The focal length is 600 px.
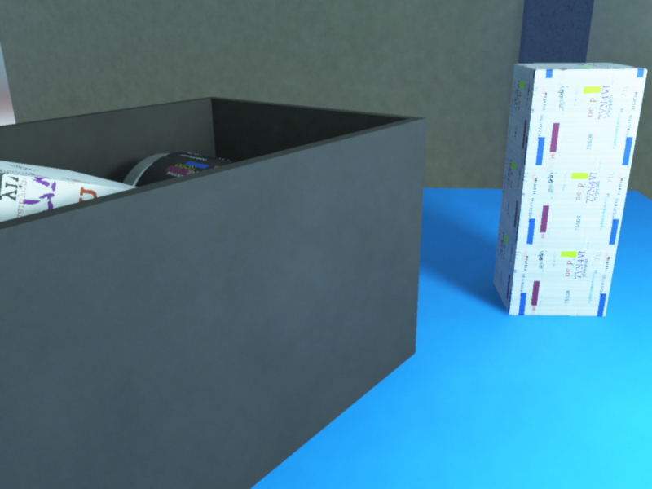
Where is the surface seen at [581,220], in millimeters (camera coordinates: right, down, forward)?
(196, -18, 460)

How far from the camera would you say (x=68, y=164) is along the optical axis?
1.313ft

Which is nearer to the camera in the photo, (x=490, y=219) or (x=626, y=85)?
(x=626, y=85)

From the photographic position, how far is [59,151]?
39.4 centimetres

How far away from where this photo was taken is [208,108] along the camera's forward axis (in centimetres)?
48.4

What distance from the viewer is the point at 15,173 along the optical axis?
23.8cm

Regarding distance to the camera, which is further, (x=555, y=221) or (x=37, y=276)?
(x=555, y=221)

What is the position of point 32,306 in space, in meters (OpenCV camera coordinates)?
(-0.097, 0.021, 0.198)

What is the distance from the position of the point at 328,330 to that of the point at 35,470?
6.65 inches

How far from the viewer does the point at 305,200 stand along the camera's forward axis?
299mm

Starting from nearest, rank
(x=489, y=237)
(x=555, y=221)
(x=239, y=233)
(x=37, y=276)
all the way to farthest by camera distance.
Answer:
1. (x=37, y=276)
2. (x=239, y=233)
3. (x=555, y=221)
4. (x=489, y=237)

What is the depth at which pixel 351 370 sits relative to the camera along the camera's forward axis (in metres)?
0.371

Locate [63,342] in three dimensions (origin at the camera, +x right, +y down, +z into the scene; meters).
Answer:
(-0.092, 0.034, 0.209)

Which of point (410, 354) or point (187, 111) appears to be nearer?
point (410, 354)

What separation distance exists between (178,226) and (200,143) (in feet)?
0.855

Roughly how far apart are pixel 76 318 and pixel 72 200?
0.189 ft

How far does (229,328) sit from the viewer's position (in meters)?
0.275

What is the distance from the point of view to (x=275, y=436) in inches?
12.68

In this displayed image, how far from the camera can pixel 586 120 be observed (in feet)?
1.423

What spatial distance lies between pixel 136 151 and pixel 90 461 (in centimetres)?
26.4

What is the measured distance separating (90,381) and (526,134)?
35.2 cm

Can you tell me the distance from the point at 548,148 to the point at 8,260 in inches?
14.70

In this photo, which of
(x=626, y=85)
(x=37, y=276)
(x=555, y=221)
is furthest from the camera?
(x=555, y=221)
